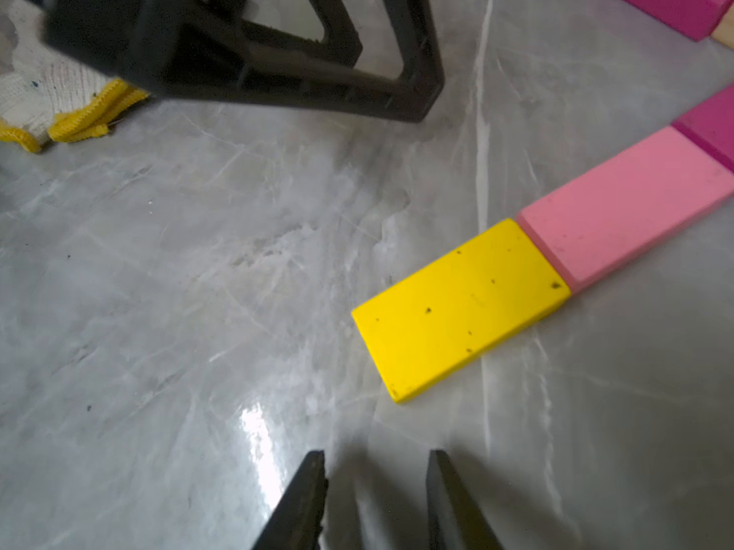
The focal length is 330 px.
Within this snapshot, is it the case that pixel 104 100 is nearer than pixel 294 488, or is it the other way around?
pixel 294 488

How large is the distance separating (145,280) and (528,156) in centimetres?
16.7

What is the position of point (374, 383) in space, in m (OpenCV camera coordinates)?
(0.003, 0.034, 0.111)

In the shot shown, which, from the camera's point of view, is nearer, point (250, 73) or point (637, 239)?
point (250, 73)

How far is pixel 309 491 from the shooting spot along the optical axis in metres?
0.077

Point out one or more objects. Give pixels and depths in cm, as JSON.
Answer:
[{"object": "yellow block", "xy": [459, 307], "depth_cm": 10.1}, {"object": "white glove", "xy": [40, 101], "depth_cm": 19.1}]

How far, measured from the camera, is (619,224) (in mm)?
101

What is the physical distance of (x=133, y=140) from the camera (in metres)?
0.184

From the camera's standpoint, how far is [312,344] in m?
0.121

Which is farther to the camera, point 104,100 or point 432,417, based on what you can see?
point 104,100

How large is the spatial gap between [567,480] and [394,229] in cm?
9.3

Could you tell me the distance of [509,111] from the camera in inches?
5.70

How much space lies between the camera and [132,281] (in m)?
0.147

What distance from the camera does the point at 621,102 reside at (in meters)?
0.136

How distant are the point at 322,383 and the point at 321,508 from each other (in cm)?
3.5

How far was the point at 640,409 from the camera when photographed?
94 millimetres

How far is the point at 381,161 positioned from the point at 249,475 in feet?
0.400

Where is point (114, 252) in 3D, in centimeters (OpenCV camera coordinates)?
(-11.4, -0.9, 15.5)
